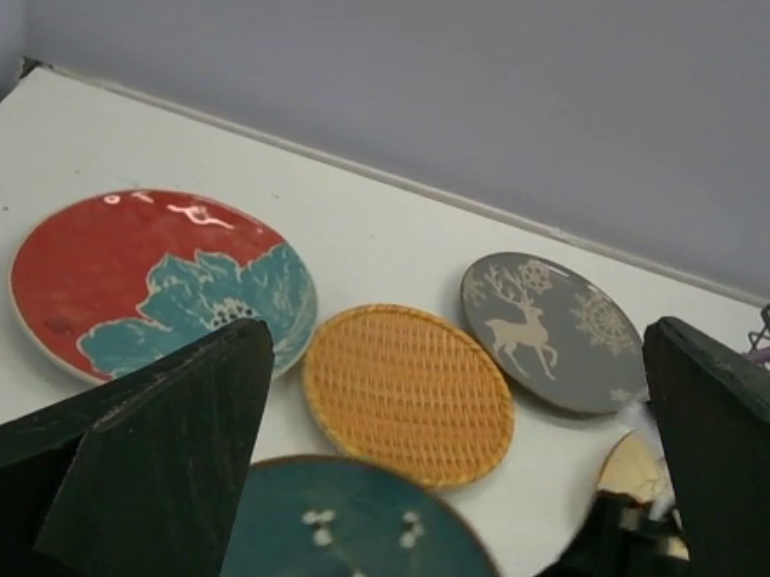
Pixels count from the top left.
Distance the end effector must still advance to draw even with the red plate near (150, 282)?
227 millimeters.
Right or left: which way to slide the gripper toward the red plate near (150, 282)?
Left.
